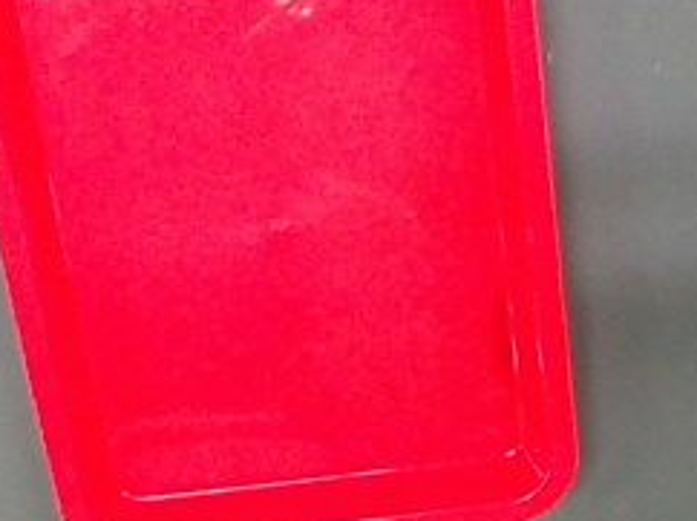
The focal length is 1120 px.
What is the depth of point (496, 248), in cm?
55.9
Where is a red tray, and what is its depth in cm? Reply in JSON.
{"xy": [254, 96], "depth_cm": 54.1}
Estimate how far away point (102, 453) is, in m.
0.59
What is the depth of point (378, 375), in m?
0.58
